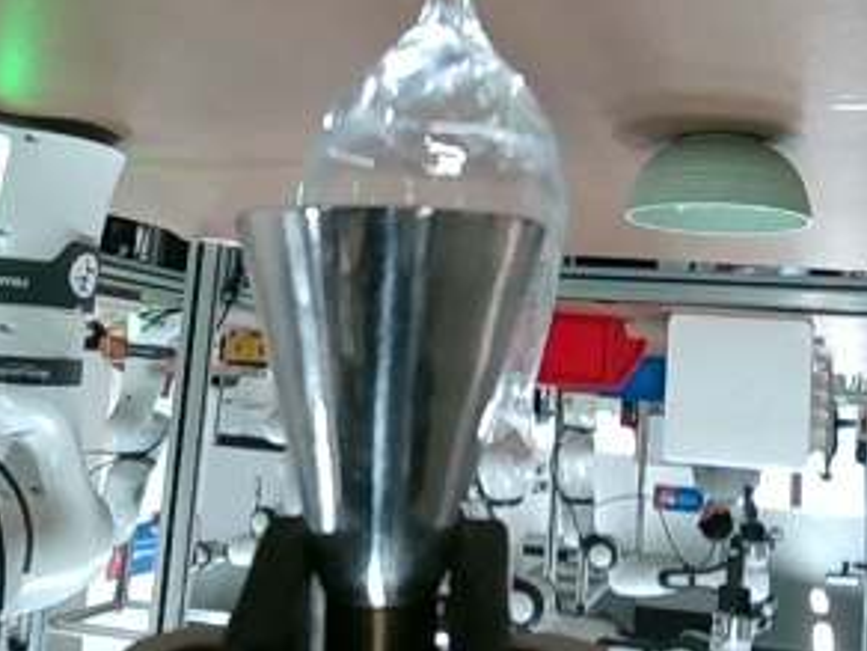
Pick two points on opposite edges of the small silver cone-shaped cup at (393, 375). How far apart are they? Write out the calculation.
Real span ≈ 4.9 cm
Endpoints: (393, 209), (393, 604)
Apparent span = 604 - 209 = 395 px
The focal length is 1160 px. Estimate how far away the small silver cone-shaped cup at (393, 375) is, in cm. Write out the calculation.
Depth = focal length * real span / apparent span = 1160 * 4.9 / 395 = 14.4 cm
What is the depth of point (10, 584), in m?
0.85
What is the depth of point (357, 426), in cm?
14.3
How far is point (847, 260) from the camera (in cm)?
142.3
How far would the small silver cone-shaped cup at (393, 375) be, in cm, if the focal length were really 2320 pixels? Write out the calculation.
Depth = focal length * real span / apparent span = 2320 * 4.9 / 395 = 28.8 cm
